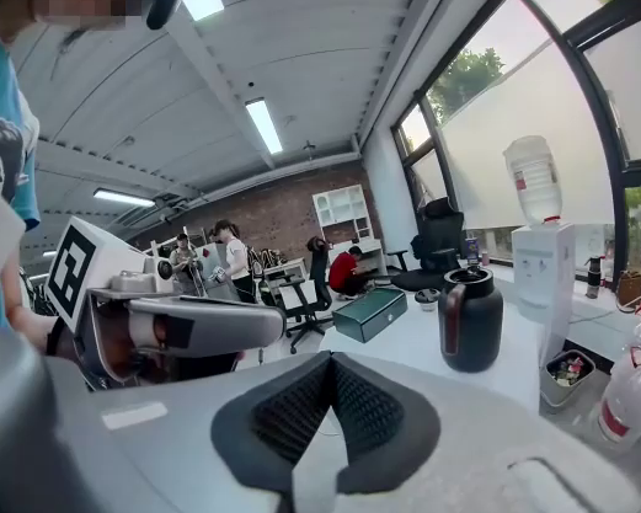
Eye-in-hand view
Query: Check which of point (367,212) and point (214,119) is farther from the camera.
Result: point (367,212)
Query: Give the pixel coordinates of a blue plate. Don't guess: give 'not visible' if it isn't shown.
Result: not visible
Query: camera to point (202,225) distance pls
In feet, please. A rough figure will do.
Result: 13
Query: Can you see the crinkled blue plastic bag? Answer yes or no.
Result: no
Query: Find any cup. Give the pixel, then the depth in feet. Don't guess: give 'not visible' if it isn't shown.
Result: (427,300), 2 feet
